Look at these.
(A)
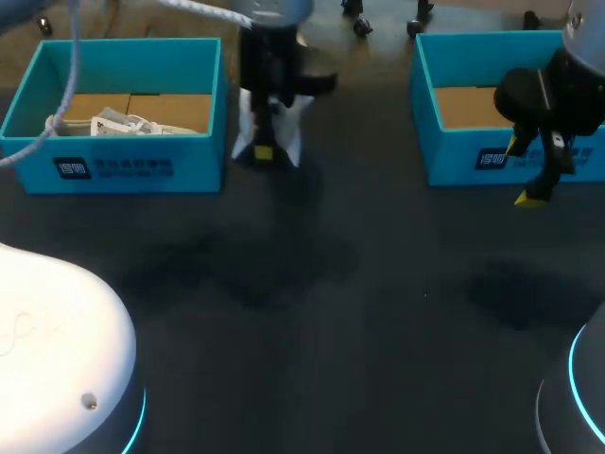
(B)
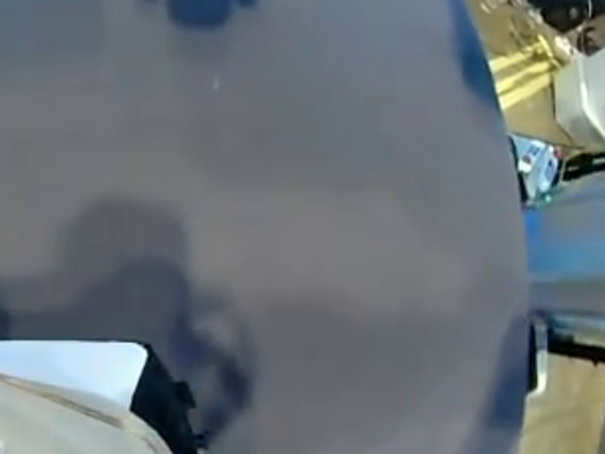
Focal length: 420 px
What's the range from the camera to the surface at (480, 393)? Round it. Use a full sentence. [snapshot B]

The distance between the lens and the surface at (480, 393) is 46 cm.

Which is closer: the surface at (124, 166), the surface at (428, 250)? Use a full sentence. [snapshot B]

From the camera's viewpoint, the closer of the surface at (124, 166) and the surface at (428, 250) is the surface at (124, 166).

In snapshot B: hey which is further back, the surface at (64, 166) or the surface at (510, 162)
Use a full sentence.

For the surface at (64, 166) versus the surface at (510, 162), the deeper object is the surface at (510, 162).

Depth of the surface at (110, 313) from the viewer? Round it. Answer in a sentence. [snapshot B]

The camera's distance to the surface at (110, 313) comes out to 33 cm.

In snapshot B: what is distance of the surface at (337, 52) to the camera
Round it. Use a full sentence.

The estimated depth of the surface at (337, 52) from the camera is 46 cm.

